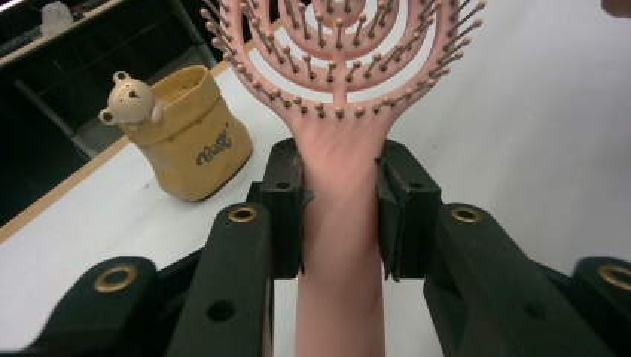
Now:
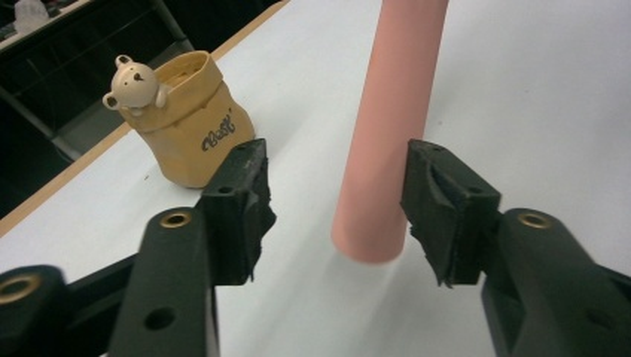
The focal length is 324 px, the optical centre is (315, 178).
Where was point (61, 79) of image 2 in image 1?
[83, 80]
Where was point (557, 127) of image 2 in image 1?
[554, 157]
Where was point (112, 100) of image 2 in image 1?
[107, 116]
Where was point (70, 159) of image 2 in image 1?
[88, 158]
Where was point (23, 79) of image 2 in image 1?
[47, 79]
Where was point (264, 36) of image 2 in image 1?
hidden
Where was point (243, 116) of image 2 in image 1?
[241, 131]
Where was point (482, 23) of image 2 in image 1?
[488, 42]
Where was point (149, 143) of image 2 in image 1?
[146, 156]
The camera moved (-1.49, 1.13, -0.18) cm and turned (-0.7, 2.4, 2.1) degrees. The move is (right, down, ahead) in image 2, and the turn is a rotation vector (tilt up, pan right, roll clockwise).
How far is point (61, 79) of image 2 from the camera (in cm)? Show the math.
Same point in image 1: (83, 80)
Lens distortion: small
Without the rotation = (83, 80) rotated by (0.7, -2.4, -2.1) degrees = (57, 82)
Disparity in x = 57 - 61 = -4 px, too small to triangulate
Depth by eye ≈ 142.4 cm
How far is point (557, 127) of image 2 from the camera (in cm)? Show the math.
Same point in image 1: (554, 157)
Lens distortion: small
Without the rotation = (554, 157) rotated by (0.7, -2.4, -2.1) degrees = (533, 145)
Disparity in x = 533 - 557 = -24 px
Pixels from centre = 533 - 315 = 218 px
Depth = (focal length × move right - pixels from centre × move ahead) / disparity = (324 × (-1.49) - 218 × (-0.18)) / (-24) = (-482.76 - (-39.24)) / (-24) = -443.52 / (-24) = 18.5 cm
